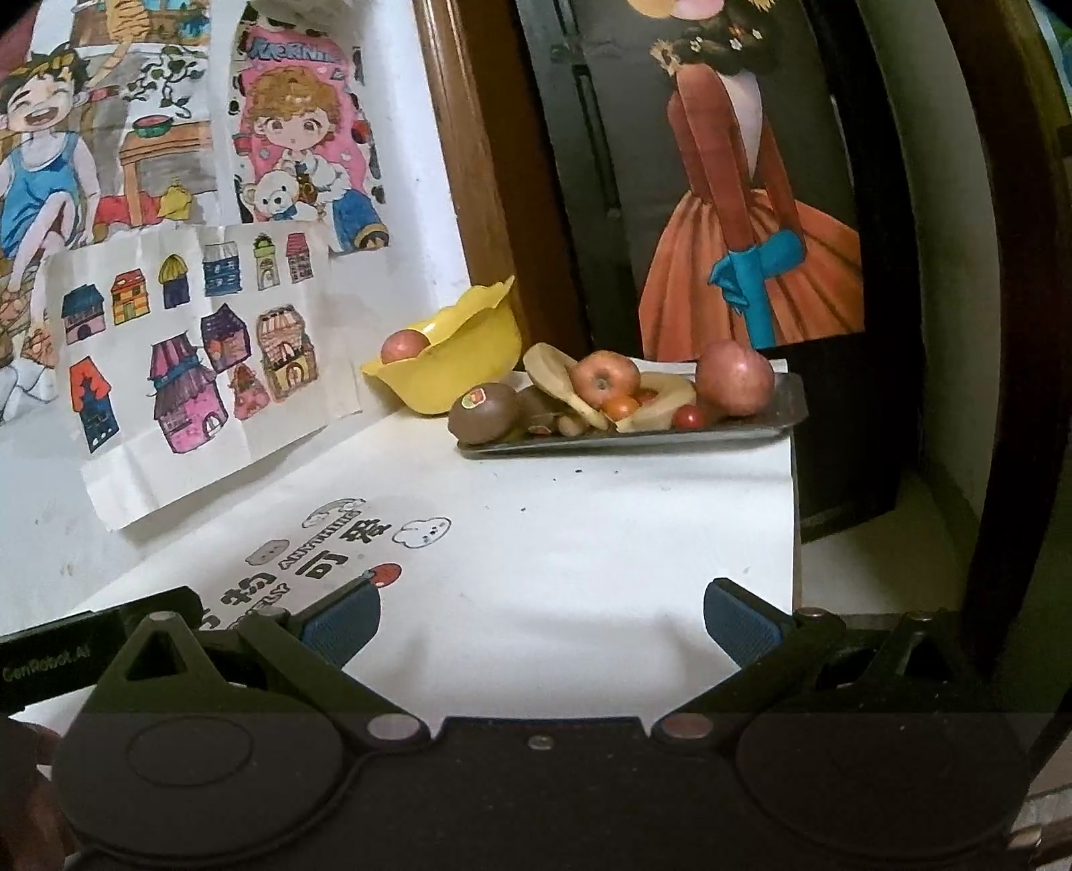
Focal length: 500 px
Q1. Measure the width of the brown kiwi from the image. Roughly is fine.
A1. About 7 cm

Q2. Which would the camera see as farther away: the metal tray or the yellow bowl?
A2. The yellow bowl

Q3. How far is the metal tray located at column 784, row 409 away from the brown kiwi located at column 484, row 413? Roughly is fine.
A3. About 25 cm

